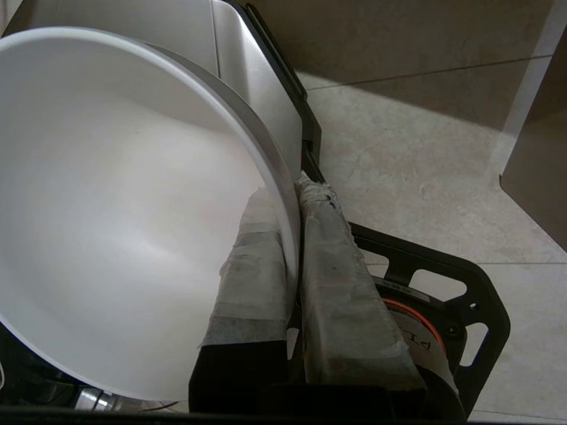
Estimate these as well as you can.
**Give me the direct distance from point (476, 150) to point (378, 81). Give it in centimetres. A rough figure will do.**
19 cm

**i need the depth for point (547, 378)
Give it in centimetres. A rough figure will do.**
75 cm

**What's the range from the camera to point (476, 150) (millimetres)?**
637 mm

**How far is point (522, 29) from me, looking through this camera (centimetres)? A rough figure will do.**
57 cm

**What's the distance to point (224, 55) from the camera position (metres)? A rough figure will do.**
0.44 m

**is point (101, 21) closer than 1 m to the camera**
Yes

